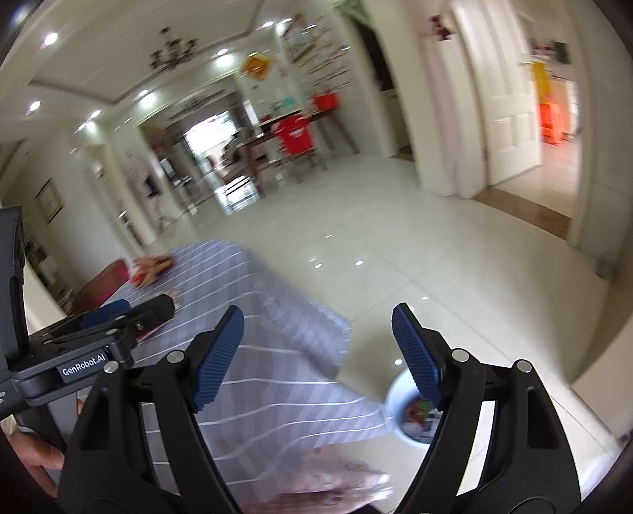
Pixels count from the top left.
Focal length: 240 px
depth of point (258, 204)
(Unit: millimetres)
Depth: 2846 millimetres.

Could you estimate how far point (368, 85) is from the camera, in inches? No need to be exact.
The depth is 86 inches.

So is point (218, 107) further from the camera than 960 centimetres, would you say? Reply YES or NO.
NO

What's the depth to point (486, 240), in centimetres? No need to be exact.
Close to 109 centimetres.

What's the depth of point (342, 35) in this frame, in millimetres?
The camera is 1886 millimetres from point (342, 35).

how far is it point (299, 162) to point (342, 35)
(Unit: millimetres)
About 1976 millimetres apart.

